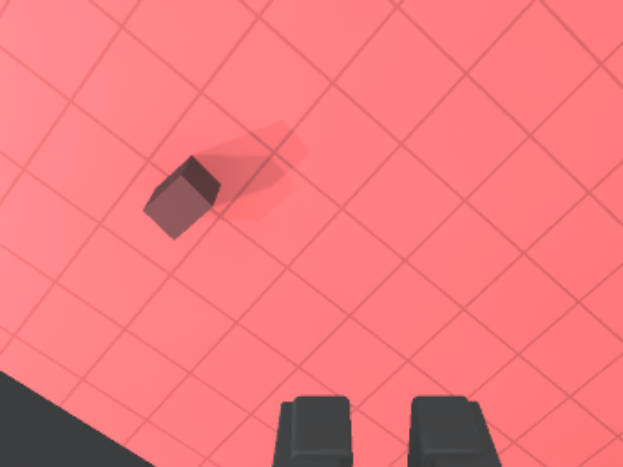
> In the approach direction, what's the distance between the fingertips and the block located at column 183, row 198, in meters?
0.225
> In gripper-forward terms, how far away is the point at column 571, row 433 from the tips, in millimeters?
249
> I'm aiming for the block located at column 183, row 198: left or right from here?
left
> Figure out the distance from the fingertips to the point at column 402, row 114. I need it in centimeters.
25.3
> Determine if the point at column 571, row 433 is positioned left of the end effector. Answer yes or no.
No
